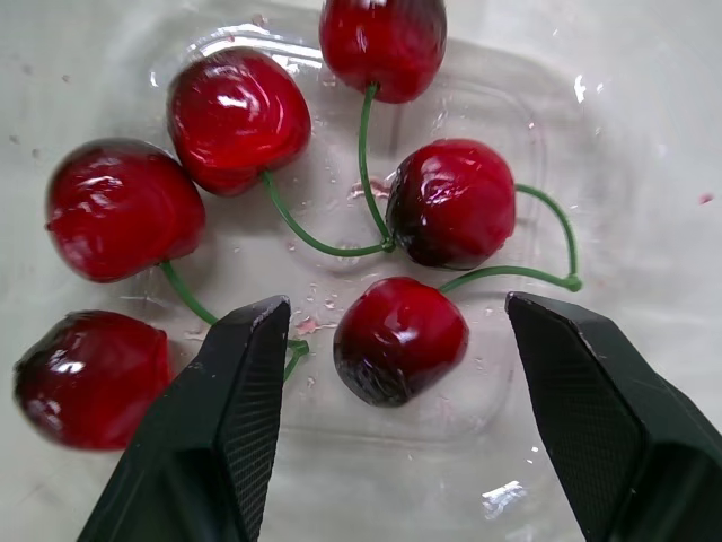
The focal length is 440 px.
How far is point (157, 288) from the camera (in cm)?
11.5
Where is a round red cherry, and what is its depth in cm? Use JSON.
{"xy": [402, 335], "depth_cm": 9.2}
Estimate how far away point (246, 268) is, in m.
0.11
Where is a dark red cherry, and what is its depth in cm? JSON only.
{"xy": [452, 208], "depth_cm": 9.7}
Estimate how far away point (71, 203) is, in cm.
8.6
